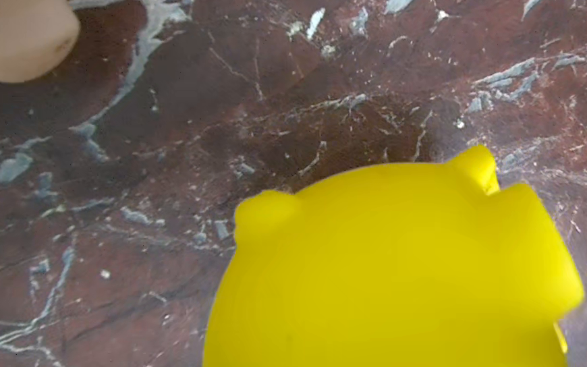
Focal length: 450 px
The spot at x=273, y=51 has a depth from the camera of 0.174 meters.
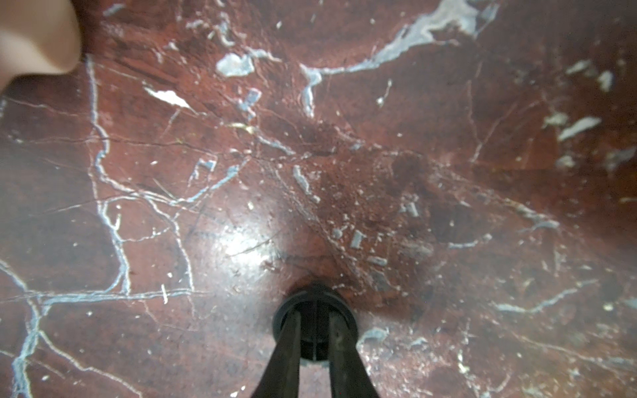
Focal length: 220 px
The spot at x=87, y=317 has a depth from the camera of 0.109 meters.
